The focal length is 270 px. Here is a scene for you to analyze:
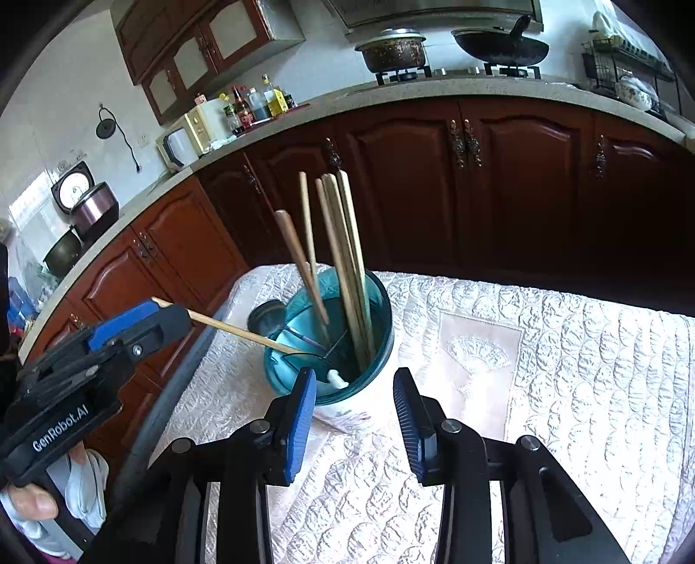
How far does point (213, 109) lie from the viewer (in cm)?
97.3

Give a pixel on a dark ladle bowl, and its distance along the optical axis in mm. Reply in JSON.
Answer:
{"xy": [266, 313], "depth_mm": 229}

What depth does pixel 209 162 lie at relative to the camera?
37.06 inches

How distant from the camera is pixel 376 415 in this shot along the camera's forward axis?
9.22 inches

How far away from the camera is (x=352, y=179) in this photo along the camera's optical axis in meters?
0.827

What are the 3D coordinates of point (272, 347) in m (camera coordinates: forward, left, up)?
(0.234, 0.070, -0.035)

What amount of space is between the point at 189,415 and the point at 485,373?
418 millimetres

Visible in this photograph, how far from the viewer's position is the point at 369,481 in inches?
9.04

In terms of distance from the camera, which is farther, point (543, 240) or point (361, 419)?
point (543, 240)

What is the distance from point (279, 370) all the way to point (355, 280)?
10.6 centimetres

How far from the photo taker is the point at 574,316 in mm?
222

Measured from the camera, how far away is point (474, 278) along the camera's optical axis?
0.948 m

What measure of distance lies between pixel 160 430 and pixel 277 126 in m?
1.441

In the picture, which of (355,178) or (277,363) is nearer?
(277,363)

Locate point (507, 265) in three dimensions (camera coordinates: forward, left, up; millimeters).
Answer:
(834, -562, 154)

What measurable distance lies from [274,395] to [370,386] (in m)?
0.189

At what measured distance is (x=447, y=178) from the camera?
69.5 cm

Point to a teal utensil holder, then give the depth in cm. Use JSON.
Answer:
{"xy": [378, 321], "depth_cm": 22.9}

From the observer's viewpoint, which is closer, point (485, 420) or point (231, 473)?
point (231, 473)
